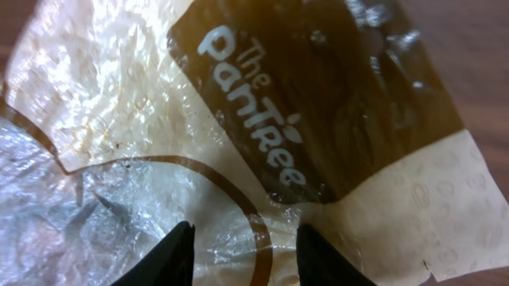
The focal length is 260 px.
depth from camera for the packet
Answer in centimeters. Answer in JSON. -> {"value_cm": 8.7}
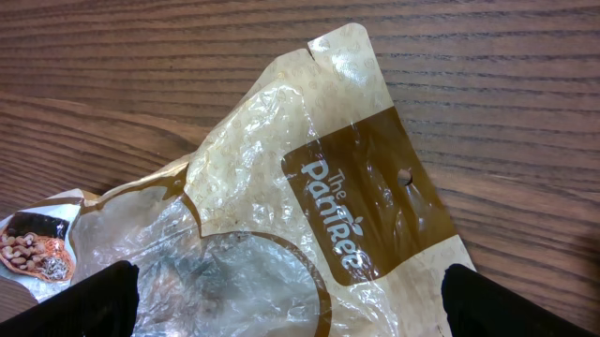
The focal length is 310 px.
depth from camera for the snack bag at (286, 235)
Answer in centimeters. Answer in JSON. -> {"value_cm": 15.2}
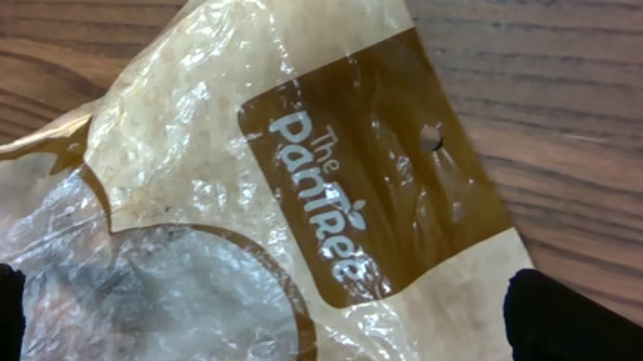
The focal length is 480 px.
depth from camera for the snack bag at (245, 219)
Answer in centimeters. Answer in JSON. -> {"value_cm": 14.2}
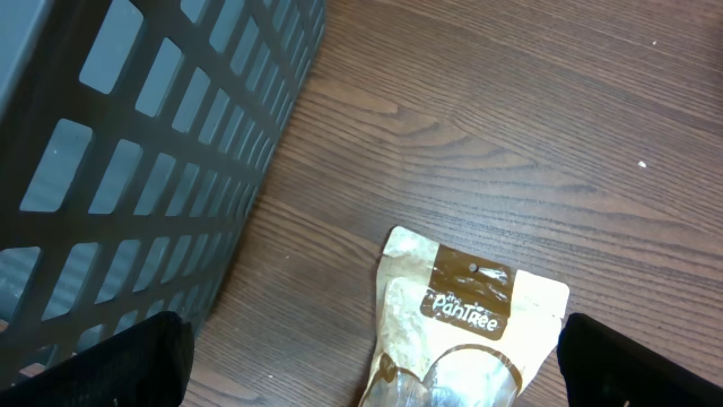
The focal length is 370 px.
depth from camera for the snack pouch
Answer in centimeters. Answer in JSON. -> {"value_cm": 30.0}
